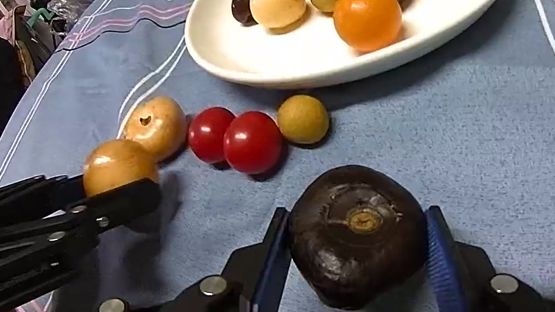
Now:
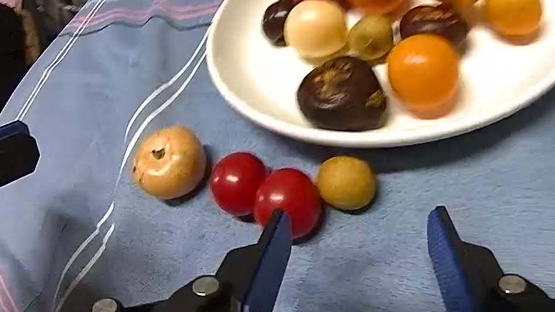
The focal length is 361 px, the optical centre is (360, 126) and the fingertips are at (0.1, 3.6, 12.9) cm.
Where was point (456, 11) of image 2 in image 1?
out of view
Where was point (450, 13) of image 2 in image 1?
out of view
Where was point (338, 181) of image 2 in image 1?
[293, 115]
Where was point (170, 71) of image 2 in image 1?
[157, 62]
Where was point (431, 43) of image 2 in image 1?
out of view
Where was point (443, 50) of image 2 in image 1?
out of view
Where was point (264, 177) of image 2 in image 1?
[230, 122]
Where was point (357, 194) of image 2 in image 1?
[313, 127]
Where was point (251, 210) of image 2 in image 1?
[222, 155]
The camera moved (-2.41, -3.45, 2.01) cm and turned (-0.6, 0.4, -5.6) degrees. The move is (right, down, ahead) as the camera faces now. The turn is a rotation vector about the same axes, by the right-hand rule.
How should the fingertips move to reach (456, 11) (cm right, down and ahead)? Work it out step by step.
Match in image 1: out of view, so can't triangulate
Depth ≈ 20.1 cm
Right of the camera ≈ 5.7 cm
Down from the camera ≈ -6.8 cm
Offset = (right, down, depth) − fingertips = (5.7, -6.8, 20.1) − (0.1, 3.6, 12.9) = (5.6, -10.4, 7.2) cm
Between the fingers? no
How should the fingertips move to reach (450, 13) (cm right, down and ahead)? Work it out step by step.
Match in image 1: out of view, so can't triangulate
Depth ≈ 19.8 cm
Right of the camera ≈ 5.2 cm
Down from the camera ≈ -6.6 cm
Offset = (right, down, depth) − fingertips = (5.2, -6.6, 19.8) − (0.1, 3.6, 12.9) = (5.1, -10.2, 6.9) cm
Between the fingers? no
